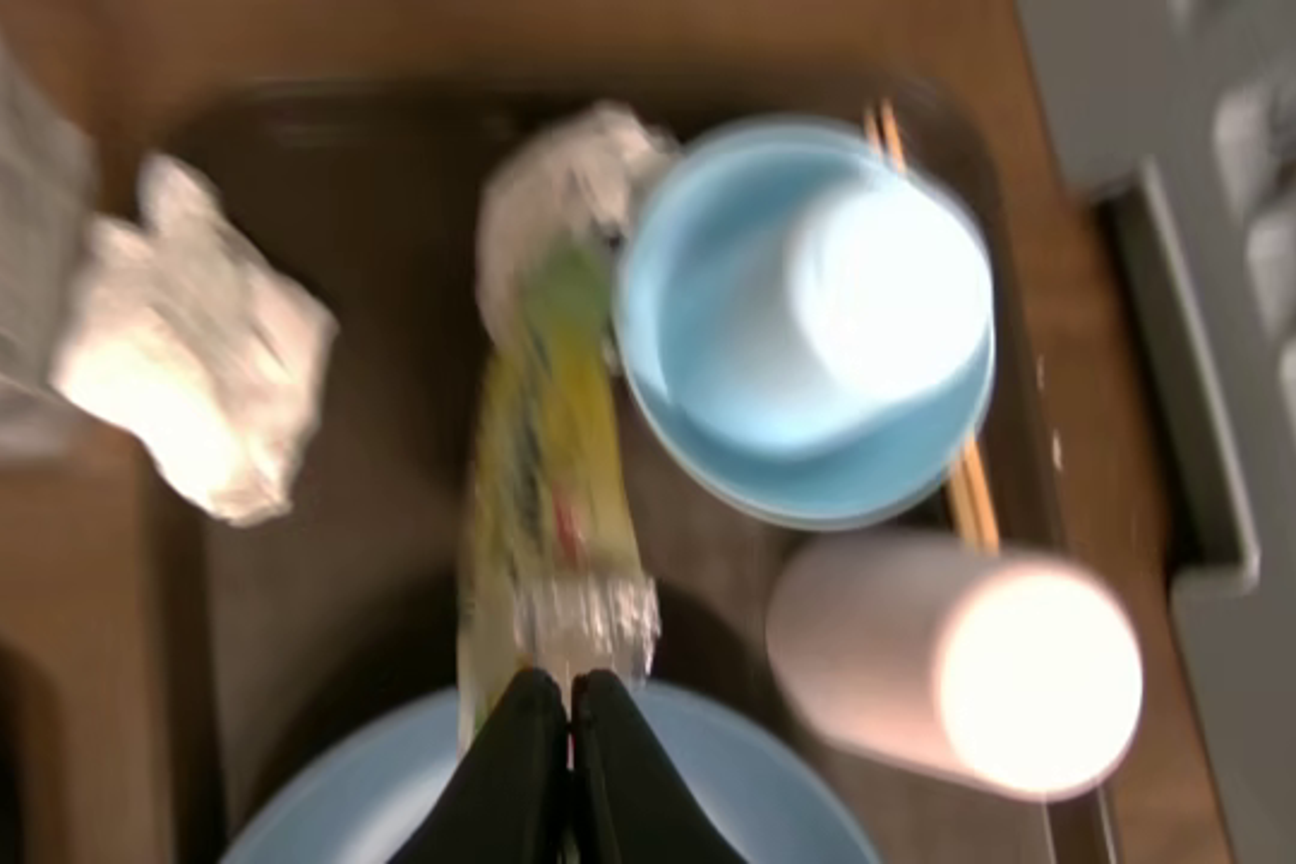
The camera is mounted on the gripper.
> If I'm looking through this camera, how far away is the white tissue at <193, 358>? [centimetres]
20.9
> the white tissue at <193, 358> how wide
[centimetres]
8.0
